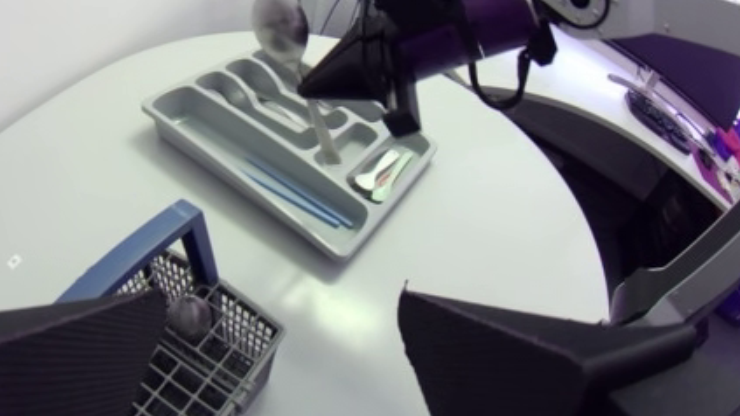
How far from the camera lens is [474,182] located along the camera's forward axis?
62.9 cm

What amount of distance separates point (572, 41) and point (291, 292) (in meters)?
1.781

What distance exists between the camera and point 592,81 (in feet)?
4.037

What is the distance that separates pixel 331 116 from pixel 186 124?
0.735 ft

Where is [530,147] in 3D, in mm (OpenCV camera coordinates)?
(333, -118, 760)

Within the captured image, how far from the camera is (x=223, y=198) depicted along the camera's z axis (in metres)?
0.476

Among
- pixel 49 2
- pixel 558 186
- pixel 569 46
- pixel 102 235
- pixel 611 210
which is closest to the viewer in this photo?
pixel 102 235

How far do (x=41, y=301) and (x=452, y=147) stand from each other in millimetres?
649

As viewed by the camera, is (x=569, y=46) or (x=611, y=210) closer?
(x=569, y=46)

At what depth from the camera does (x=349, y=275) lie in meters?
0.454

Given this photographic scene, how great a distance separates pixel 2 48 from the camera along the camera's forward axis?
1.250 ft

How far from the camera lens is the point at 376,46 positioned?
0.280 metres

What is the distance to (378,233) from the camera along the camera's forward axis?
19.95 inches

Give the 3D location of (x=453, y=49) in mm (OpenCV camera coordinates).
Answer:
(63, -109, 261)

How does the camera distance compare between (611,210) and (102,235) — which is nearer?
(102,235)

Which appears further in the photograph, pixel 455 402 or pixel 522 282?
pixel 522 282

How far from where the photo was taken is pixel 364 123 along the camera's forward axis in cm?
58.2

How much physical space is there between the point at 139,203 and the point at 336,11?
1.182 meters

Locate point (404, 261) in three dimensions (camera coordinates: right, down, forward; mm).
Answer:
(44, 65, 488)

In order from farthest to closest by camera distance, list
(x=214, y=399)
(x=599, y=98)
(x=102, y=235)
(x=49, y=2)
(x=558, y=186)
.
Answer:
1. (x=599, y=98)
2. (x=558, y=186)
3. (x=49, y=2)
4. (x=102, y=235)
5. (x=214, y=399)

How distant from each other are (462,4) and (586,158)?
2294 millimetres

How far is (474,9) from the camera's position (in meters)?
0.244

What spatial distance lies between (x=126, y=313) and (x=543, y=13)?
0.292m
